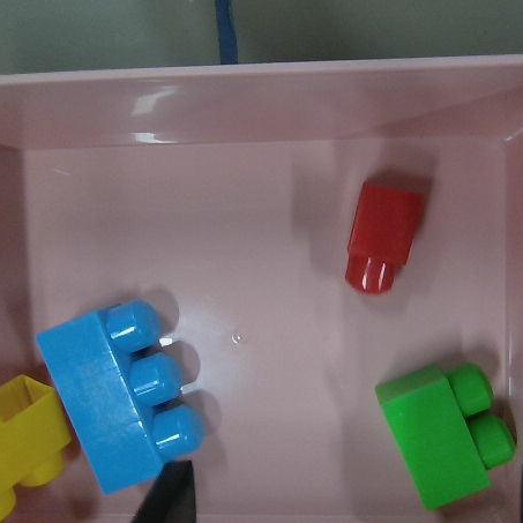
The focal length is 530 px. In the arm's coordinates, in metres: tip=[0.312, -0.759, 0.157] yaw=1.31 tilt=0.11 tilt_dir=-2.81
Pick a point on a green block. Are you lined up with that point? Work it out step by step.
Green block: pixel (449, 441)
Spot straight below the gripper: (353, 376)
Error right in the image ≈ 0.049 m
Error up in the image ≈ -0.029 m
Image right, in the arm's axes = (cos(yaw), sin(yaw)) = (cos(1.31), sin(1.31)) = (0.258, 0.966)
Image up, in the arm's axes = (-sin(yaw), cos(yaw)) = (-0.966, 0.258)
Move = error right × image right + error up × image up = 0.049 × (0.258, 0.966) + (-0.029) × (-0.966, 0.258) = (0.041, 0.040) m
New position = tip + move = (0.312, -0.759) + (0.041, 0.040) = (0.353, -0.719) m
Length of the move = √(0.041² + 0.040²) = 0.057 m
Lined up (within 0.02 m)? 0.057 ≥ 0.02, so no
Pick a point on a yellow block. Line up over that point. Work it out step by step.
Yellow block: pixel (6, 439)
Spot straight below the gripper: (353, 376)
Error right in the image ≈ -0.178 m
Error up in the image ≈ -0.021 m
Image right, in the arm's axes = (cos(yaw), sin(yaw)) = (cos(1.31), sin(1.31)) = (0.258, 0.966)
Image up, in the arm's axes = (-sin(yaw), cos(yaw)) = (-0.966, 0.258)
Move = error right × image right + error up × image up = -0.178 × (0.258, 0.966) + (-0.021) × (-0.966, 0.258) = (-0.026, -0.177) m
New position = tip + move = (0.312, -0.759) + (-0.026, -0.177) = (0.286, -0.936) m
Length of the move = √((-0.026)² + (-0.177)²) = 0.179 m
Already lined up (within 0.02 m)? 0.179 ≥ 0.02, so no
